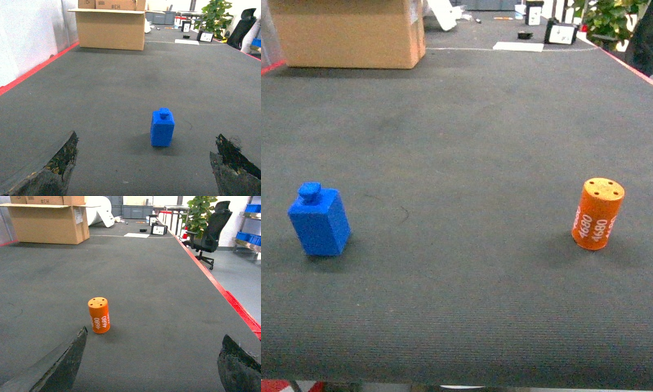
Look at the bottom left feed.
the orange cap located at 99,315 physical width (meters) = 0.043
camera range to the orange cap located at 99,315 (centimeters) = 37.6
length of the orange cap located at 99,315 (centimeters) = 8.9
